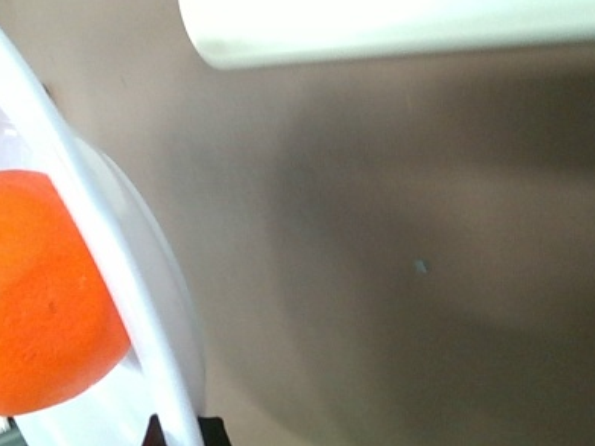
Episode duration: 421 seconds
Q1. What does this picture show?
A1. A bright orange rounded object sits in a white container at the left, with a plain brownish surface beside it and part of a pale object at the top.

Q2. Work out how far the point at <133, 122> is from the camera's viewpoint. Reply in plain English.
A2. Relative to the camera, the point at <133, 122> sits at a depth of 0.422 m.

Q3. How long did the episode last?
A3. The episode lasted 421 seconds.

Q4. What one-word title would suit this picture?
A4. Orange

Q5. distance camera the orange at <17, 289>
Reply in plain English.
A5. From where the picture was taken, the orange at <17, 289> is about 0.151 m away.

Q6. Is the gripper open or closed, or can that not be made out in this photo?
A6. It can't be made out, because too little of the gripper is clearly in view.

